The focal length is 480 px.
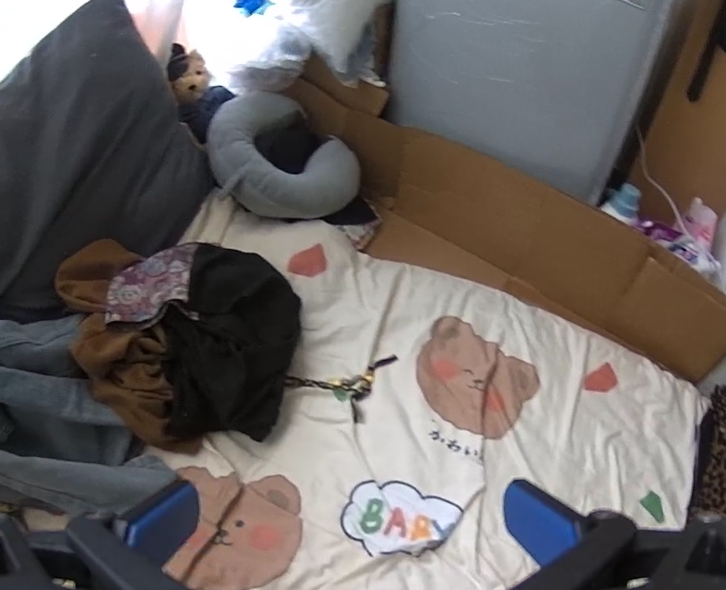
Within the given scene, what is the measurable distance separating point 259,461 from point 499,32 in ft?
2.501

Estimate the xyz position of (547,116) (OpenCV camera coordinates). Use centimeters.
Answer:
(31.4, -31.6, 73.4)

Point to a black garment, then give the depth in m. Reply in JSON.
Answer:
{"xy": [227, 343], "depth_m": 0.595}

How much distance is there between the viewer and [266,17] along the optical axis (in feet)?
2.564

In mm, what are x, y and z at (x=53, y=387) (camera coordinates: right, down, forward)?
(-376, 99, 477)

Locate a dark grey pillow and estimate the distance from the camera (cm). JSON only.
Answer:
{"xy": [34, 177], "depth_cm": 50.7}

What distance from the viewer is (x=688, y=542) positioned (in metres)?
0.069

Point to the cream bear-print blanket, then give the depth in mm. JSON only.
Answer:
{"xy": [547, 433], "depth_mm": 675}

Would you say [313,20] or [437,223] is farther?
[437,223]

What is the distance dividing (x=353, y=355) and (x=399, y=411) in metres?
0.115

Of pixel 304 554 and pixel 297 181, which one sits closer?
pixel 304 554

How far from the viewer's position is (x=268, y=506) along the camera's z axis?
0.556m

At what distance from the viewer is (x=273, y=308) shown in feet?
2.172

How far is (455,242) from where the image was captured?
0.963 metres

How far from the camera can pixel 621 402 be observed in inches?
28.48

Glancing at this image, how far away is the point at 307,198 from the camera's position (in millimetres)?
803

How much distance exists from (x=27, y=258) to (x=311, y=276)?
45.0 centimetres

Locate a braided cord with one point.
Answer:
(349, 385)

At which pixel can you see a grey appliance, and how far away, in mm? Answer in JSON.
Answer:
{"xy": [514, 36], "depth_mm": 667}

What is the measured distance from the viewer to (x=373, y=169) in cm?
95.1

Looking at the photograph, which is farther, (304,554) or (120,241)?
(120,241)

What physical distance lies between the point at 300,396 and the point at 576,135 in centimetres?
63.0
